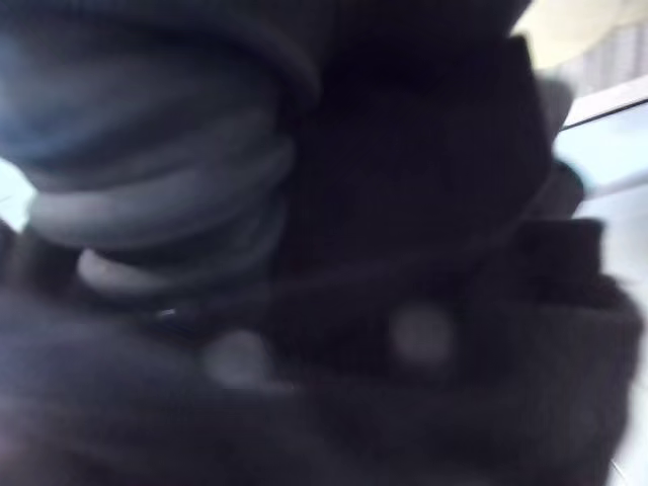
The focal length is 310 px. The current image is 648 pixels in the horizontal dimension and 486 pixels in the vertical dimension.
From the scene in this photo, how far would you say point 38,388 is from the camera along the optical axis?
6.5 cm

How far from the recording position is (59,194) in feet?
0.272

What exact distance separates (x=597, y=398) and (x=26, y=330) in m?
0.132

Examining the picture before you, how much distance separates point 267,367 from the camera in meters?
0.070

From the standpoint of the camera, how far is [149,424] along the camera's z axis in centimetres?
6.4

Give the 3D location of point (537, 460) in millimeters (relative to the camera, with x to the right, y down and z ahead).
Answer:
(48, 44, 65)

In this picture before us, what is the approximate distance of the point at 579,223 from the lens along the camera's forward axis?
10.0 centimetres

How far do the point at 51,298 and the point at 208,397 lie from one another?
4.7 cm

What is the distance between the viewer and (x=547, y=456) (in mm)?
65

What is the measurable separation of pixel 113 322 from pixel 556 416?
0.340 feet

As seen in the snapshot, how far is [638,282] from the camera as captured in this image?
0.310m

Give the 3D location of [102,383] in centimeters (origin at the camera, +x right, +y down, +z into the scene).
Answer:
(-4.6, 2.8, 6.6)

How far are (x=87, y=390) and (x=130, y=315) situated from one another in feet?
0.057

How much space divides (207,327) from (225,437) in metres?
0.024

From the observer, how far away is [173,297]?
75 millimetres

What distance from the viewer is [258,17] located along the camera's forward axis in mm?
73

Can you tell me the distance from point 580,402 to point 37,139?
0.474 ft

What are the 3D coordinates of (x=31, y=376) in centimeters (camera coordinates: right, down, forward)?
(-6.2, 2.6, 6.6)
